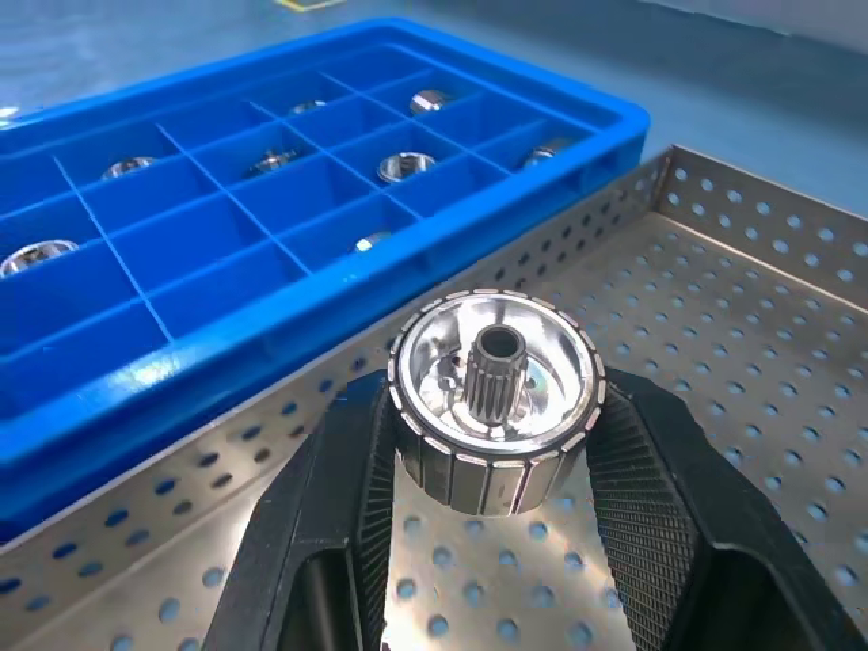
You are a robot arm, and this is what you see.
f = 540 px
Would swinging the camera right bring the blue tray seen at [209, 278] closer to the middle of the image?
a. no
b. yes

a.

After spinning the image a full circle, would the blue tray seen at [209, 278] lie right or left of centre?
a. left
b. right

a.

